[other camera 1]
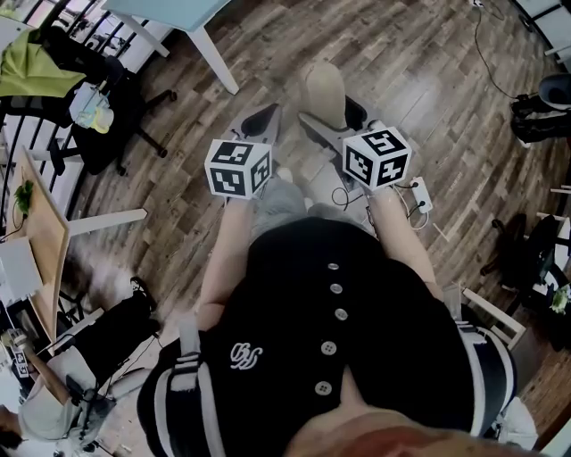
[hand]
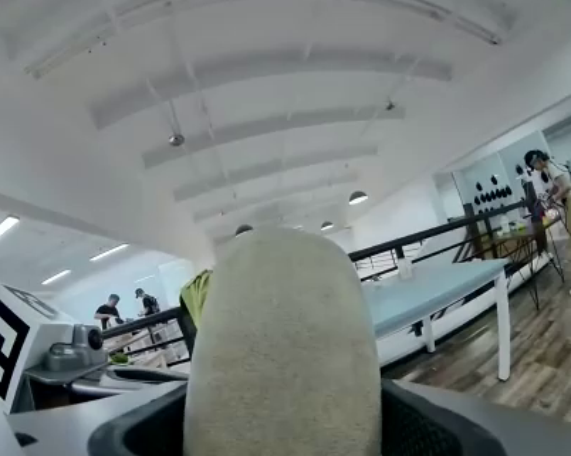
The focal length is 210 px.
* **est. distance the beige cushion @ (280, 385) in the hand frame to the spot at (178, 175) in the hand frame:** 15.9 ft
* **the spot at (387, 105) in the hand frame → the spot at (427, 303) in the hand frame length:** 10.5 ft
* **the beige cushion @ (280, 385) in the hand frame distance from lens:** 0.2 ft
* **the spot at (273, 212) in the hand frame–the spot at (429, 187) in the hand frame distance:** 14.7 ft
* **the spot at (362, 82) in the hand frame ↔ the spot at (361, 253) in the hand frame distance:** 10.6 ft
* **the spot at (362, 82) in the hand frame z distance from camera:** 10.8 ft
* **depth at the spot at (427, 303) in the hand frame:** 2.3 ft
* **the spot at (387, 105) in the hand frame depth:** 9.5 ft
